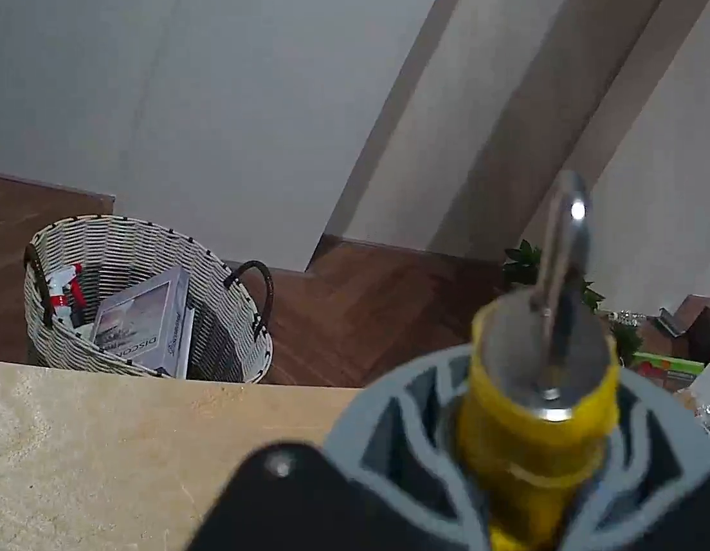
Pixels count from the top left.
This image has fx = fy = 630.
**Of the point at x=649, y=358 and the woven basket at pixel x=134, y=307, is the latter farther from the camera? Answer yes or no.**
No

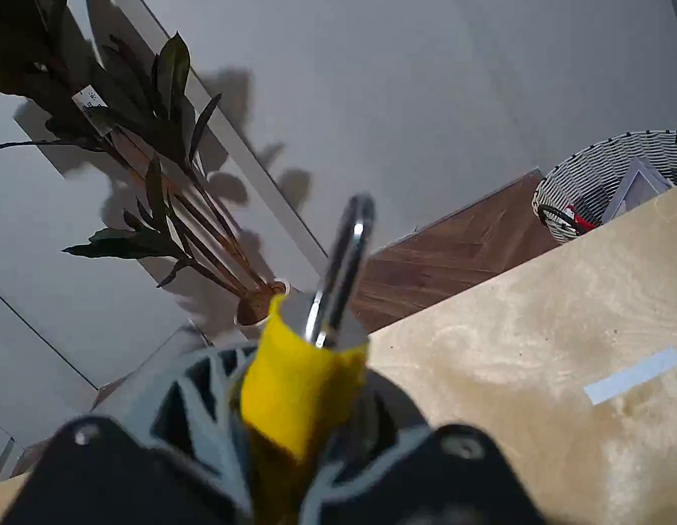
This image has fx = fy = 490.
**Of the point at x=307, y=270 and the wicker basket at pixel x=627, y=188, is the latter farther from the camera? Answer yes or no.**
No

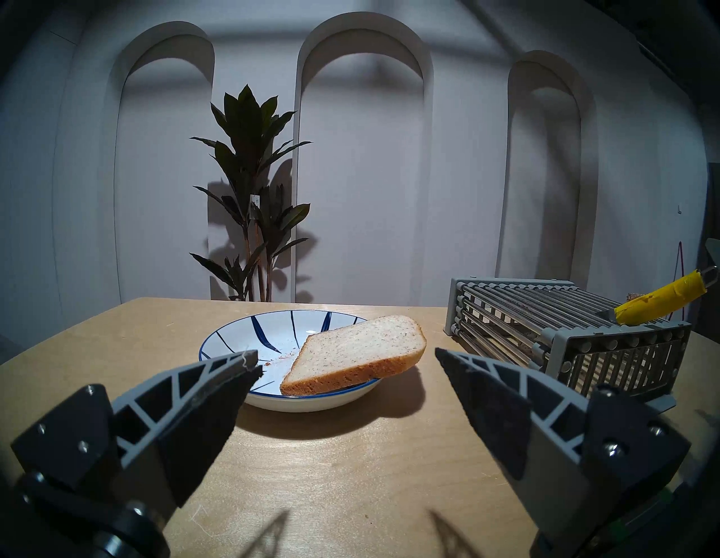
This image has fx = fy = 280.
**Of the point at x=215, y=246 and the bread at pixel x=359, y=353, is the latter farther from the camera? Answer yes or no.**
No

